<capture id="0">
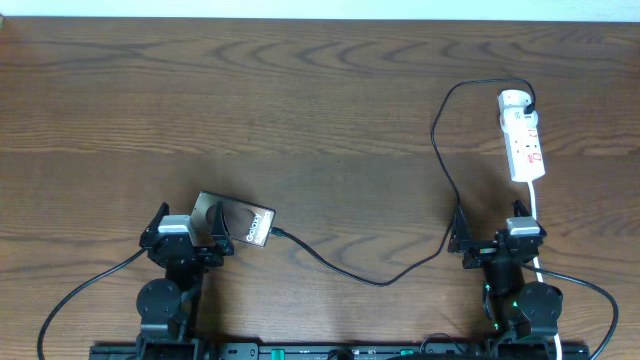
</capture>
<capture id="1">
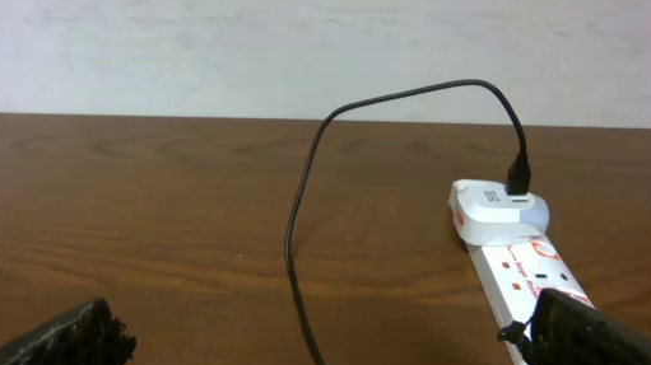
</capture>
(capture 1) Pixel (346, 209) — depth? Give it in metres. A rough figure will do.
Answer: Close to 0.42 metres.
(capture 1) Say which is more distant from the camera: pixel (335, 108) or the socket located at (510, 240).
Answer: pixel (335, 108)
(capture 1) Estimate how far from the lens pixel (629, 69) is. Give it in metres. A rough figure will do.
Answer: The camera is 0.57 metres from pixel (629, 69).
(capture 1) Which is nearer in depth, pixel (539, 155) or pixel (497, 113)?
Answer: Looks like pixel (539, 155).
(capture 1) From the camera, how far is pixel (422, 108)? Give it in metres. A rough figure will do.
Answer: 0.61 metres, roughly.
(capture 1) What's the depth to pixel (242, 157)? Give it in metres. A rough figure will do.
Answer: Somewhere near 0.52 metres.
